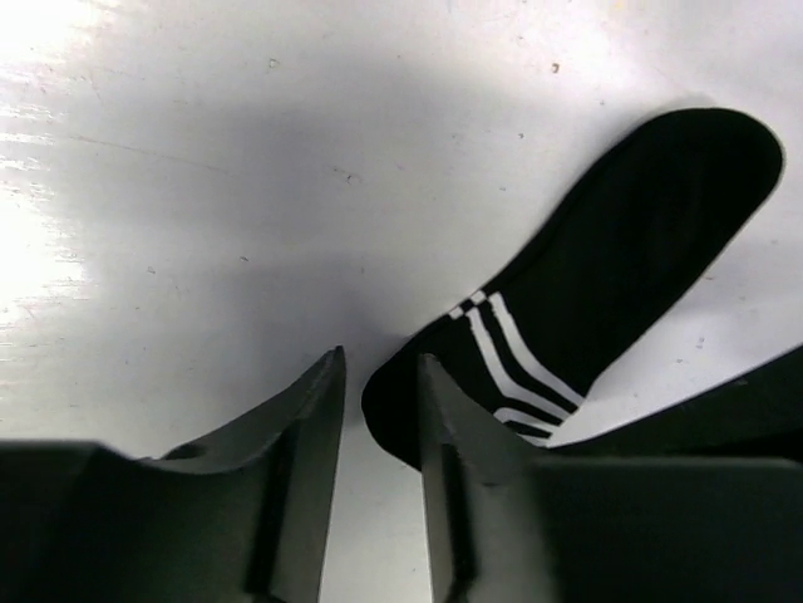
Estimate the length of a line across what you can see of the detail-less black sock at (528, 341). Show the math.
Actual span: about 19.4 cm
Edges: (404, 461), (758, 123)
Span in the image = sqrt((758 - 404)^2 + (461 - 123)^2) = 489 px
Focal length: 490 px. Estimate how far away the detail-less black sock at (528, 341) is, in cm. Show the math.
Depth = focal length * actual span / span in the image = 490 * 19.4 / 489 = 19.4 cm
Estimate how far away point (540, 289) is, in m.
0.18
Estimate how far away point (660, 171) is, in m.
0.18
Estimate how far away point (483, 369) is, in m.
0.18
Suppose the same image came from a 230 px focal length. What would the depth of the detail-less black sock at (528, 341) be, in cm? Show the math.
Depth = focal length * actual span / span in the image = 230 * 19.4 / 489 = 9.1 cm
